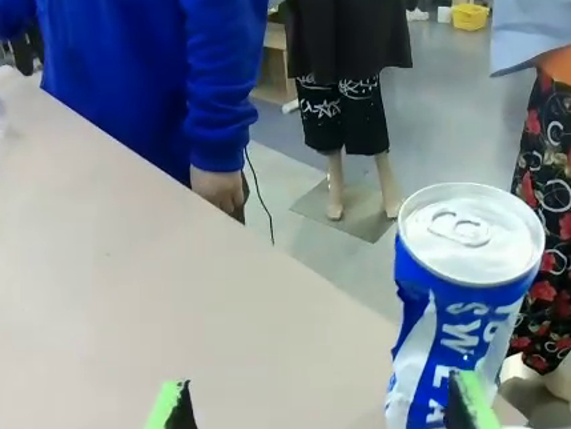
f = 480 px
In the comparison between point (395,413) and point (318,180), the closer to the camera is point (395,413).
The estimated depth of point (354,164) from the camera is 206.9 centimetres.
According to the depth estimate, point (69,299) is 32.6 centimetres from the camera.
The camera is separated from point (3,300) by 33.0 centimetres.
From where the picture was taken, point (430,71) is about 294.0 centimetres away.
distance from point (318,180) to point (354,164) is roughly 19.4 centimetres
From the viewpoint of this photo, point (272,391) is 25.3 centimetres away.
